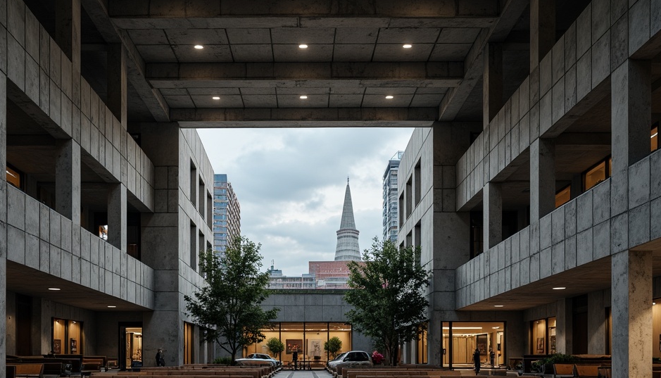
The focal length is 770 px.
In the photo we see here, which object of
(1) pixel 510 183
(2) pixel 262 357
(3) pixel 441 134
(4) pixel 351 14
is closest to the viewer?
(4) pixel 351 14

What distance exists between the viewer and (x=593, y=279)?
89.8 ft

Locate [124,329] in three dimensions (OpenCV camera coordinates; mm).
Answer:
(-12397, 8486, 45555)

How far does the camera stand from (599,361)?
29355 millimetres

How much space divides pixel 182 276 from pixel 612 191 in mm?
28911

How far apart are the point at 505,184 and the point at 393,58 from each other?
7743mm

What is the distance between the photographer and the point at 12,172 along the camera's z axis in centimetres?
3388

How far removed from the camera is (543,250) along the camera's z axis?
2642 centimetres

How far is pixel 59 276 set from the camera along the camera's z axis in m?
25.5

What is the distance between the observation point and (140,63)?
1391 inches

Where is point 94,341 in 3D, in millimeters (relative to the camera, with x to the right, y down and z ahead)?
(-14028, 9041, 44848)

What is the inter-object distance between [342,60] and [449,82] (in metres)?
5.21

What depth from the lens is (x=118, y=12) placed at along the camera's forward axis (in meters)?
29.5

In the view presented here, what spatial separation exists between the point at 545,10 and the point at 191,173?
29.6m

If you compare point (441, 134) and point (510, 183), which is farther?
point (441, 134)

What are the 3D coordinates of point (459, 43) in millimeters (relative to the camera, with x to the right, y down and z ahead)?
(5637, -6358, 34050)

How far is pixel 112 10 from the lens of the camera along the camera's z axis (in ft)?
96.8

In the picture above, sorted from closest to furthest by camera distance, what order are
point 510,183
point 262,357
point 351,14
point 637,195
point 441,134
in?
point 637,195
point 351,14
point 510,183
point 441,134
point 262,357

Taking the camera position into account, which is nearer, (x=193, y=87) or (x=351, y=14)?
(x=351, y=14)

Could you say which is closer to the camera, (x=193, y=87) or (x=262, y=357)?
(x=193, y=87)

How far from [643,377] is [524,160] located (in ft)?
40.5

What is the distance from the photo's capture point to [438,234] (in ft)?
139

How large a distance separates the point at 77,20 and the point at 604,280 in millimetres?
20769
